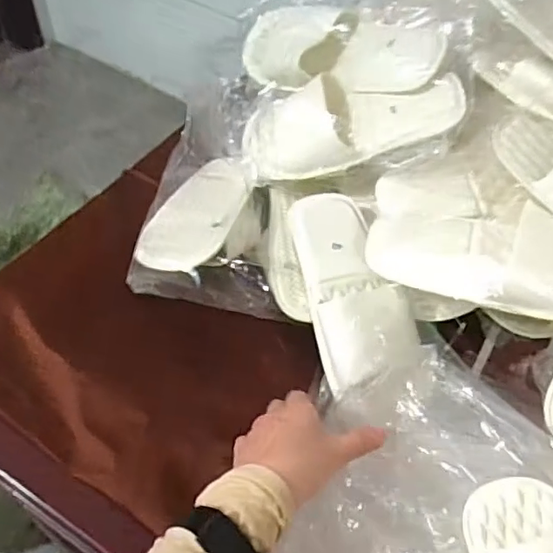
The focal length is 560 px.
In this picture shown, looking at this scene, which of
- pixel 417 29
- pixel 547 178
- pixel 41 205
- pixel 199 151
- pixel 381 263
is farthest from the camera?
pixel 41 205

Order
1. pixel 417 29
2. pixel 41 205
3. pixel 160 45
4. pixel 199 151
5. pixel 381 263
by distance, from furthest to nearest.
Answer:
pixel 160 45
pixel 41 205
pixel 199 151
pixel 417 29
pixel 381 263

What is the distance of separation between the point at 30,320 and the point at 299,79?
0.36m

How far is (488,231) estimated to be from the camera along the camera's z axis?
0.52 m

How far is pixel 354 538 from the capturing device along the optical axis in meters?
0.41

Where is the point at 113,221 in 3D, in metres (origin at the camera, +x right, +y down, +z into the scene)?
(-0.177, -0.059, 0.608)

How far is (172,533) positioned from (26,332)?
281 mm

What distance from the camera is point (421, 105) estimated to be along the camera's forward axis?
1.837 ft

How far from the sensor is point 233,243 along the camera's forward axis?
0.53m

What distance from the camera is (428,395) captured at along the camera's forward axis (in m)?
0.47

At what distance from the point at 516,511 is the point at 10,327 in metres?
0.47

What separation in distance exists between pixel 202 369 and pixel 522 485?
0.929 ft

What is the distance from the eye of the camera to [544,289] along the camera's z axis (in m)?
0.46

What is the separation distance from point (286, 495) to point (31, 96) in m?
2.08

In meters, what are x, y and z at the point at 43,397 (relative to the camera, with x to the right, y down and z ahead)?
(-0.208, 0.108, 0.501)

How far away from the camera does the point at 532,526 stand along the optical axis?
1.444 feet

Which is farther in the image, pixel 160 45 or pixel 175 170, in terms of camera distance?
pixel 160 45

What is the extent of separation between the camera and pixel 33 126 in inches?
75.51

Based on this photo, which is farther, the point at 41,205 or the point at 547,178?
the point at 41,205

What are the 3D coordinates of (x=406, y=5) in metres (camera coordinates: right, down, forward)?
(0.141, -0.294, 0.609)

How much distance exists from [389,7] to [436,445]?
0.46 m

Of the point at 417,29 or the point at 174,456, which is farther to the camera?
the point at 417,29

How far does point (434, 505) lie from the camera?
1.454 ft
